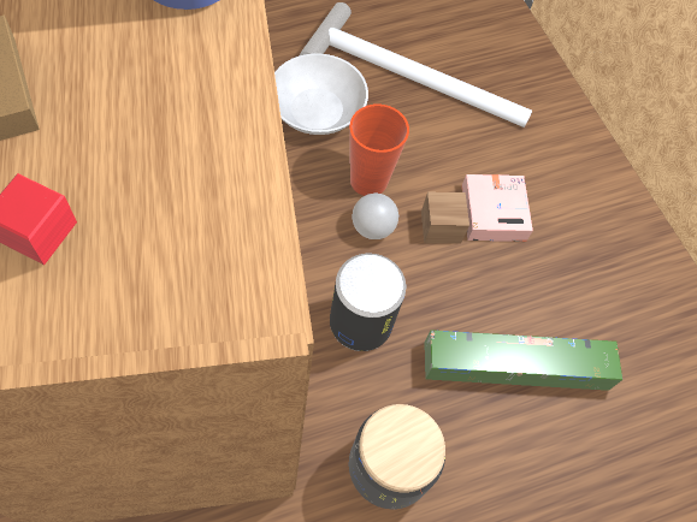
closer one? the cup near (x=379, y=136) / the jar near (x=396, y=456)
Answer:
the jar
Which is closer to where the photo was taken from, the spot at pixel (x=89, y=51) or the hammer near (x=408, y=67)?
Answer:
the spot at pixel (x=89, y=51)
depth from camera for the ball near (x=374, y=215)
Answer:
around 88.4 centimetres
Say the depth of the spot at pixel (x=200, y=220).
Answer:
around 42.7 centimetres
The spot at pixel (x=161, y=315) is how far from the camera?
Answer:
around 39.9 centimetres
